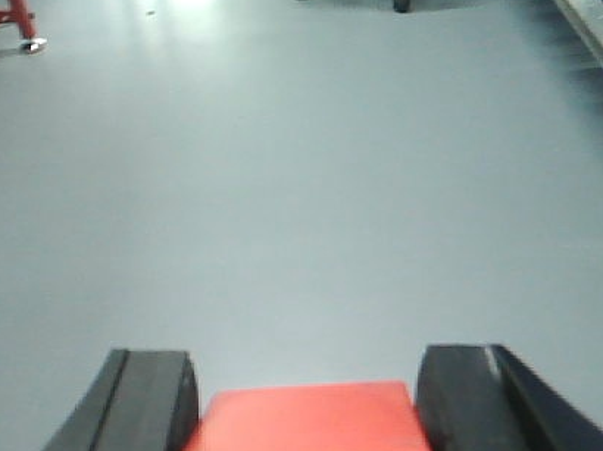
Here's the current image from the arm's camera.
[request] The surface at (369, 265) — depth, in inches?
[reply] 60.1
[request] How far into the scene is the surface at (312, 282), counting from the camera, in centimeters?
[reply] 150.3
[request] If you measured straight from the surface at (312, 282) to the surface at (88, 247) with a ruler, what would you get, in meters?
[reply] 0.527
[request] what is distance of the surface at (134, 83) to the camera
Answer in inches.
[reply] 86.3
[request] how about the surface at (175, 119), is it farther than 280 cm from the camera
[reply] no
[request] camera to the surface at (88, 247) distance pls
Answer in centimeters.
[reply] 165.1
